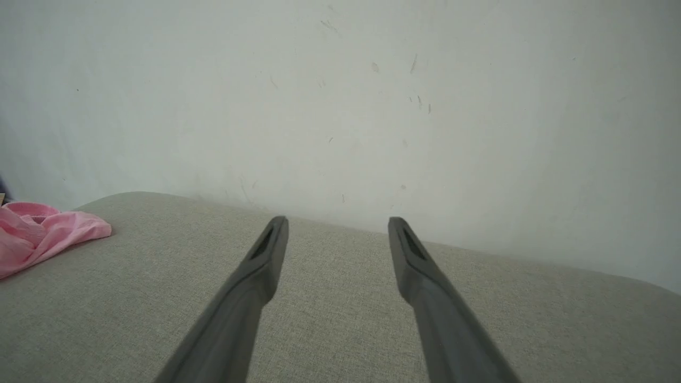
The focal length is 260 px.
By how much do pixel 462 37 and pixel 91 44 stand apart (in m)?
0.840

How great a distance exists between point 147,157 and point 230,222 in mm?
473

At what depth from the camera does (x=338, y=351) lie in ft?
0.789

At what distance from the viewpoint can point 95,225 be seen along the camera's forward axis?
39.4 centimetres

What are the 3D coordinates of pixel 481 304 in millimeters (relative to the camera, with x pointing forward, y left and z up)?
(300, -165, -130)

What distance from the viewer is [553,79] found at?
1.188 ft

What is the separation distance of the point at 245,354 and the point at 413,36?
455 mm

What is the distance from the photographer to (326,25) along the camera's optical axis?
432mm

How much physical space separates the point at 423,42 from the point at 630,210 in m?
0.426

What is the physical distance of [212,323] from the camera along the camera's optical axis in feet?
0.211

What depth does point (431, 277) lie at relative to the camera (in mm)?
76

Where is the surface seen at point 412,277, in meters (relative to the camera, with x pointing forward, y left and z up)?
(0.080, -0.023, -0.026)

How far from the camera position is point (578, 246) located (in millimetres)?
452

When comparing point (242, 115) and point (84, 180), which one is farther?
point (84, 180)

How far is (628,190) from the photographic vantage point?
1.272 feet

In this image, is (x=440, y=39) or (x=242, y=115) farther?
(x=242, y=115)

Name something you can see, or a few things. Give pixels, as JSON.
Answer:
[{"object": "garment", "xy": [37, 234]}]

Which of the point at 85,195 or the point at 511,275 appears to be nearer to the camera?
the point at 511,275
